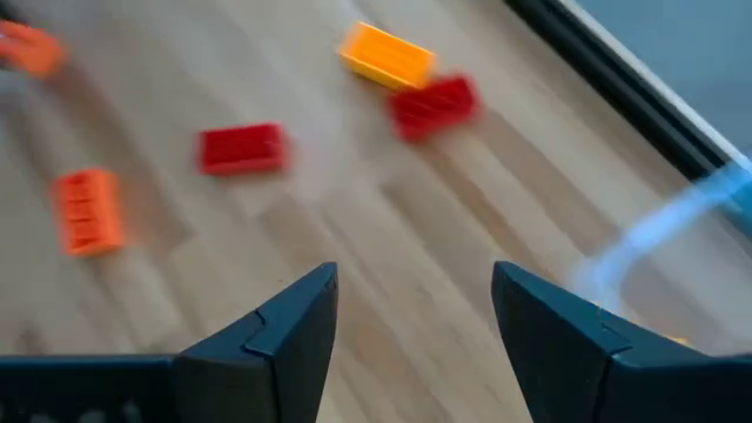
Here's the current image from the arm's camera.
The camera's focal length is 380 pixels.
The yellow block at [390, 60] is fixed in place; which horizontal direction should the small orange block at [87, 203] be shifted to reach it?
right
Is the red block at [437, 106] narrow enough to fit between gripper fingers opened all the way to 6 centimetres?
yes
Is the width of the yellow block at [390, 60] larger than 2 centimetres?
yes
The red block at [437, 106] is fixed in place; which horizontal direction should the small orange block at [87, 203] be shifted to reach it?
right
